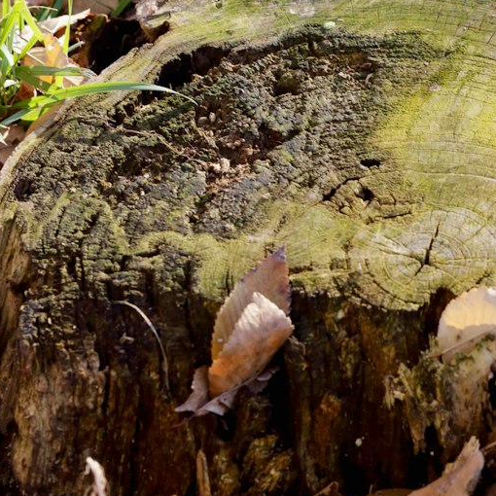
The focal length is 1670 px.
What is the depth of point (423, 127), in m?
0.981
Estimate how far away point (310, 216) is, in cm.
93.5
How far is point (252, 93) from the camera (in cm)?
100.8
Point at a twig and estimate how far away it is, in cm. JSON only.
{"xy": [157, 337], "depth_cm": 90.8}
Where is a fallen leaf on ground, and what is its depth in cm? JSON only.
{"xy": [244, 335], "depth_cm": 88.3}
